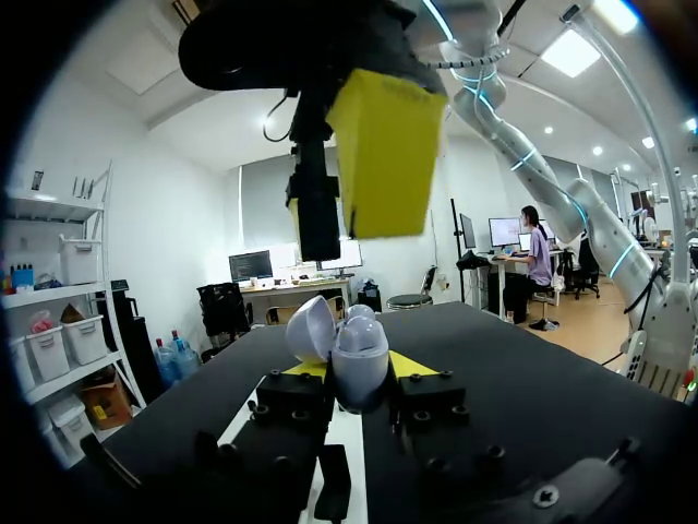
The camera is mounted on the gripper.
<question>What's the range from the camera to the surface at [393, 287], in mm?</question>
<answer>2886 millimetres</answer>
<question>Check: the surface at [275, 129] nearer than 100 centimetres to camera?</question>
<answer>no</answer>
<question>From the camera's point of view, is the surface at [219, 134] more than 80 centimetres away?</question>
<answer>yes</answer>
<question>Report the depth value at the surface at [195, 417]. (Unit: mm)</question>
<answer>200 millimetres</answer>
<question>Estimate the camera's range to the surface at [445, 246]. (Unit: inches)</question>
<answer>113.8 inches</answer>
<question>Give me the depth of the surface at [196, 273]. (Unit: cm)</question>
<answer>221.0 centimetres</answer>
